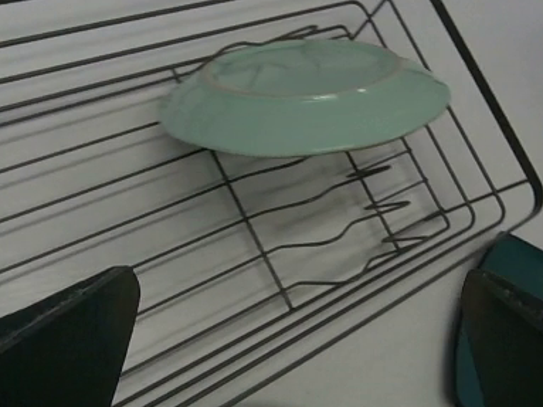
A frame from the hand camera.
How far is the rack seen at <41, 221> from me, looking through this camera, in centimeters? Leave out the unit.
38.5
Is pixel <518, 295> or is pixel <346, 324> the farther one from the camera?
pixel <346, 324>
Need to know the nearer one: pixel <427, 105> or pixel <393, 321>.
pixel <427, 105>
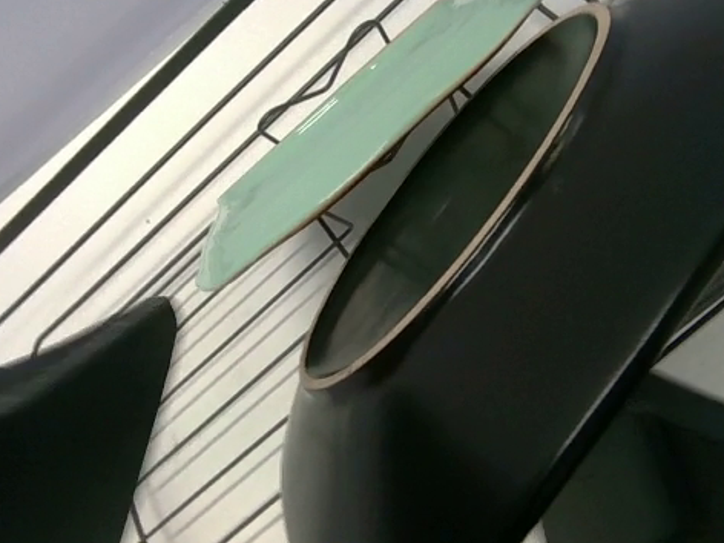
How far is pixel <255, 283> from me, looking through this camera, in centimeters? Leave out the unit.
37.9
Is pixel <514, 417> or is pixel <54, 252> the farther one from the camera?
pixel <54, 252>
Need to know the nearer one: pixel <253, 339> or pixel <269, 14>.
pixel <253, 339>
